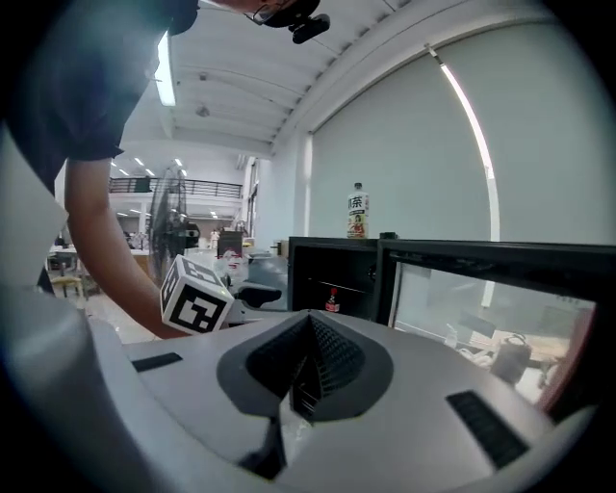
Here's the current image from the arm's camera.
**Work out how far point (275,269) is from point (324,135). (in m) Just the number.**
1.84

**Along the viewing direction, how far away is point (245,112) in m? Just the number.**
1.75

**Please determine whether point (208,139) is closer to the camera than point (324,135). True or false?**
False

**What's the range from the camera to point (275,269) in m? Just the number.**
1.71

**Tell me the distance from the viewpoint to point (355,117). (in m) Just the number.**
1.23

